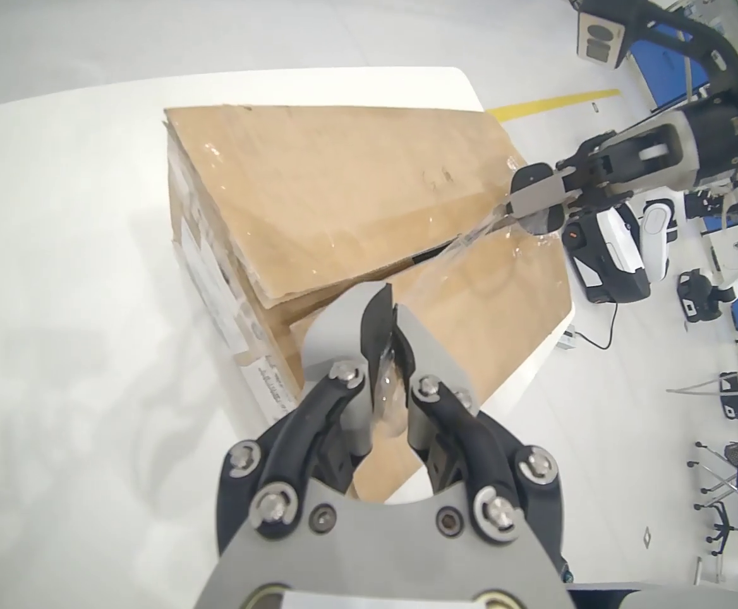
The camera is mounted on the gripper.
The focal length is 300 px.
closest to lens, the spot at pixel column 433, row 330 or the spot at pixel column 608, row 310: the spot at pixel column 433, row 330
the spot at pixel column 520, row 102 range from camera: 80.4in
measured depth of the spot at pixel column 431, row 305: 7.9in
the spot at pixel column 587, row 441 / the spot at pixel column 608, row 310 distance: 41.0in
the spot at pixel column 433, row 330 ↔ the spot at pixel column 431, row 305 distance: 0.7in
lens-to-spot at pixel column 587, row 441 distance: 63.3in
